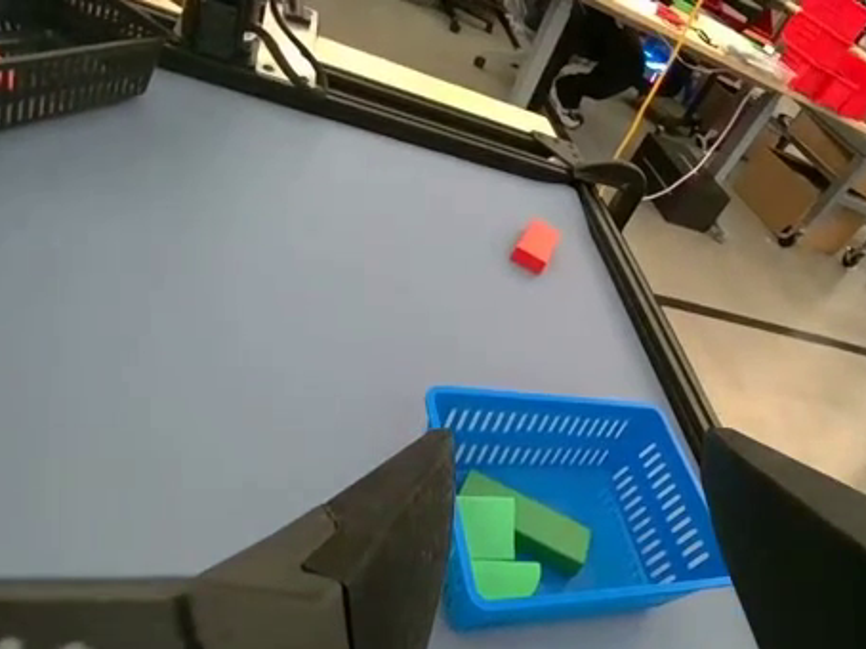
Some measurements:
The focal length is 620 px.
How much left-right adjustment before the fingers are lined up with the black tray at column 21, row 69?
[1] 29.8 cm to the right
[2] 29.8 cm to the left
[2] 29.8 cm to the left
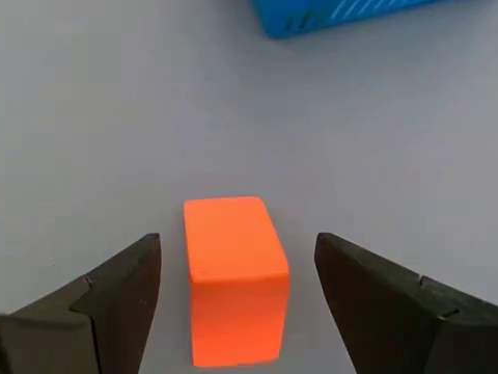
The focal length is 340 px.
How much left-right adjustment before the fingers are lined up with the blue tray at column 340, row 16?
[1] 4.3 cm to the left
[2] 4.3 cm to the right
[2] 4.3 cm to the right
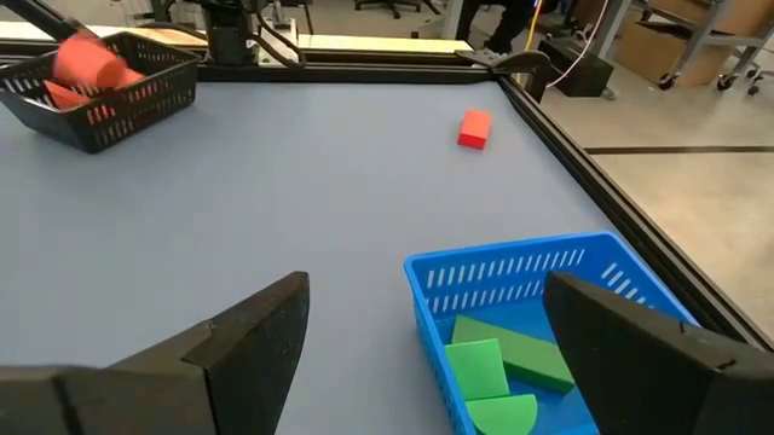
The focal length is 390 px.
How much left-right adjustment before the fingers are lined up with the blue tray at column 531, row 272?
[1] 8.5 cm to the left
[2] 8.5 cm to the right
[2] 8.5 cm to the right
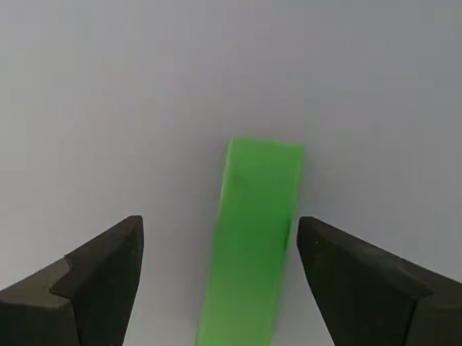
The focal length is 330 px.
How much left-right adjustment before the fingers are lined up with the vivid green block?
0.9 cm to the right
